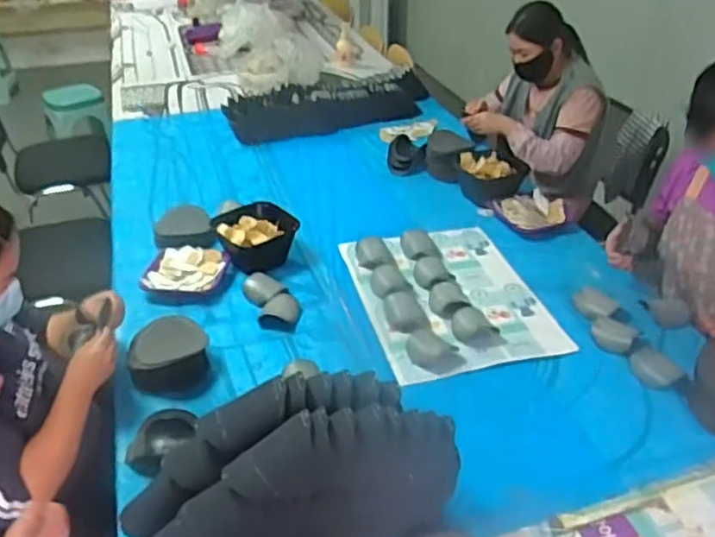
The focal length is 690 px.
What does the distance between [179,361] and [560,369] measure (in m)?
0.790

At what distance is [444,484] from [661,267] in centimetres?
107.2

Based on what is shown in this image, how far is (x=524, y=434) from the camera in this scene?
1.311 m

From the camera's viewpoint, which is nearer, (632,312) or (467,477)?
(467,477)

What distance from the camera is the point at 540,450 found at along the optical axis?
128.1 centimetres

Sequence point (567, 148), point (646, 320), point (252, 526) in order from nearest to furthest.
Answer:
point (252, 526), point (646, 320), point (567, 148)

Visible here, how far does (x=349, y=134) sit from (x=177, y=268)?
108.1 centimetres

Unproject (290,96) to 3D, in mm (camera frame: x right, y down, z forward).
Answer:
(-257, -656, 2627)

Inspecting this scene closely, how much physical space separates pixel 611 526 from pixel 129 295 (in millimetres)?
1145

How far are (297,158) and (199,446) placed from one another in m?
1.493

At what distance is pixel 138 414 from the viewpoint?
1320 millimetres

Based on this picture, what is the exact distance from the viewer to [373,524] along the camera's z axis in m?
1.039

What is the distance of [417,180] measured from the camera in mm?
2206

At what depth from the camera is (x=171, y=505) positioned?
3.490ft

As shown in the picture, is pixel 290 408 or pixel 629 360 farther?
pixel 629 360

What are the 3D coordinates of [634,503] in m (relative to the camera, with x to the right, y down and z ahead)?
(0.461, 0.392, 1.148)

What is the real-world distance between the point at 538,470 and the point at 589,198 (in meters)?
1.715

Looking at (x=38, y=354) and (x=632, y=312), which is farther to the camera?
(x=632, y=312)

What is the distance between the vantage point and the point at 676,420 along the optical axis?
1331 millimetres

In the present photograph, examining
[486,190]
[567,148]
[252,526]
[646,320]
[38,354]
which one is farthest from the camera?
[567,148]

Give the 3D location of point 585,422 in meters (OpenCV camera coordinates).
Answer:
(0.439, 0.297, 1.328)

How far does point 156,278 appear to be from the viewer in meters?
1.654

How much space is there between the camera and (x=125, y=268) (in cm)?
179.9
